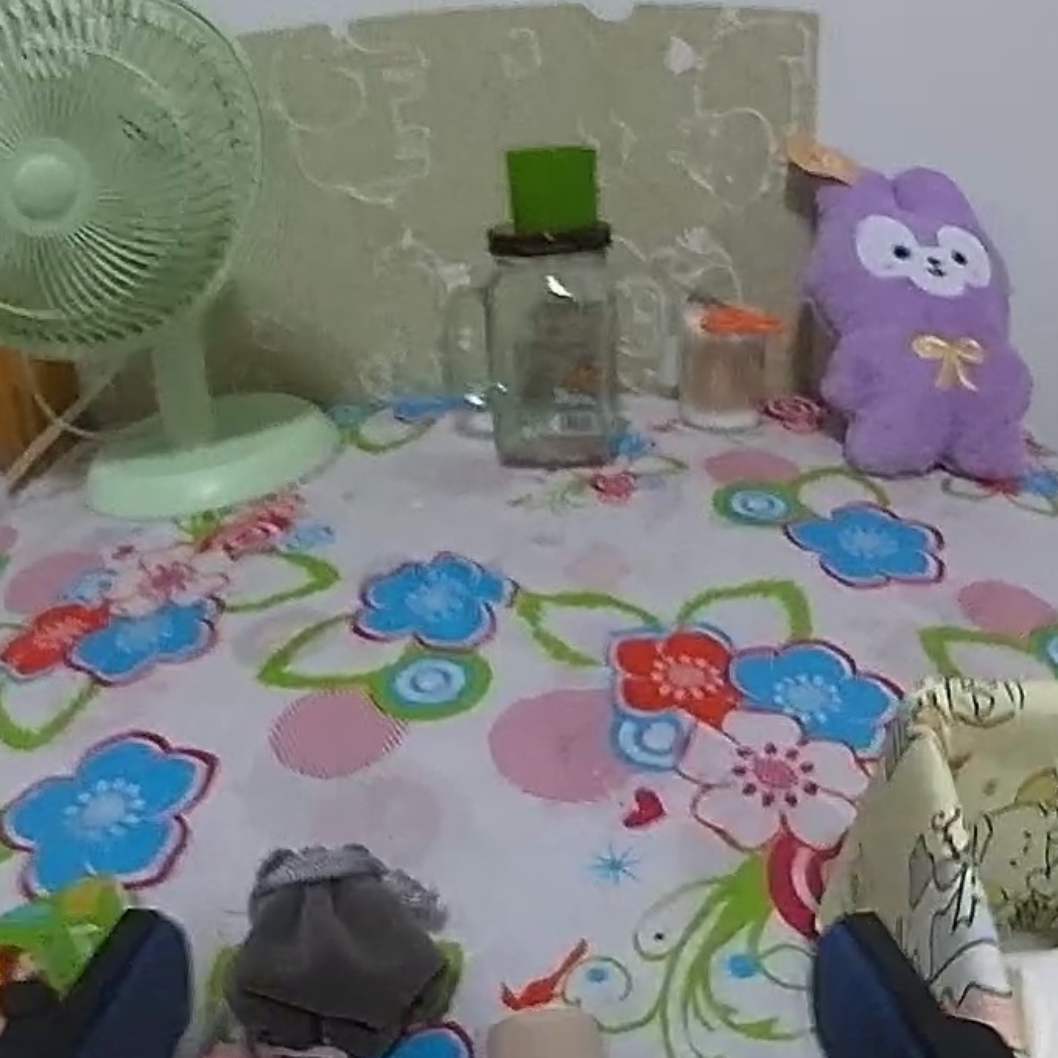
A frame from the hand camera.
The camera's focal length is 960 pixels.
Q: Nudging the grey cloth at 338,963 so it sits nearer the image's vertical centre line means moving it which way, left or right?
A: right
Q: Which way should a virtual pan shift the view, right or left, so that the grey cloth at 338,963 drifts toward the edge?
A: right
